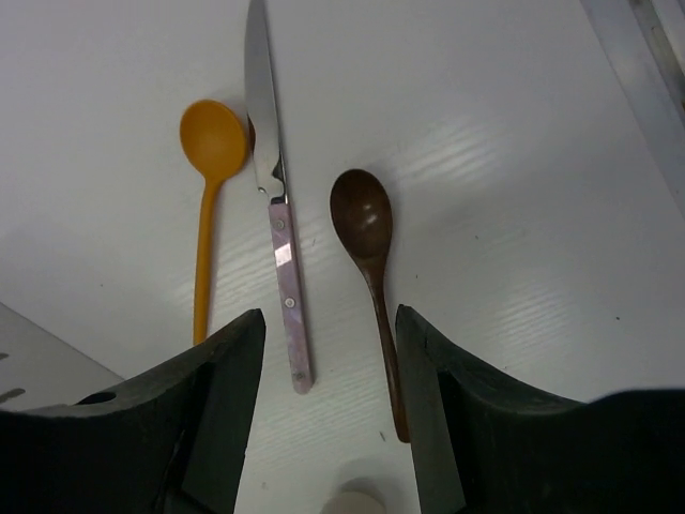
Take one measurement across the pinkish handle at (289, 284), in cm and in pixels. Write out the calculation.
True size: about 11.7 cm
Edges: (278, 204), (304, 393)
Size in the image = sqrt((304 - 278)^2 + (393 - 204)^2) = 191 px
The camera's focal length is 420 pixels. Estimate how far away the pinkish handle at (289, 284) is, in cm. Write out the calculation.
Distance from the camera = focal length * true size / size in the image = 420 * 11.7 / 191 = 25.7 cm
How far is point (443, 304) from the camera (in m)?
0.24
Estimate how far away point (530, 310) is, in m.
0.23
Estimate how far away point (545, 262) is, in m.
0.22
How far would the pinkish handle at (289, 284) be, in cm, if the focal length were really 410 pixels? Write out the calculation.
Distance from the camera = focal length * true size / size in the image = 410 * 11.7 / 191 = 25.1 cm
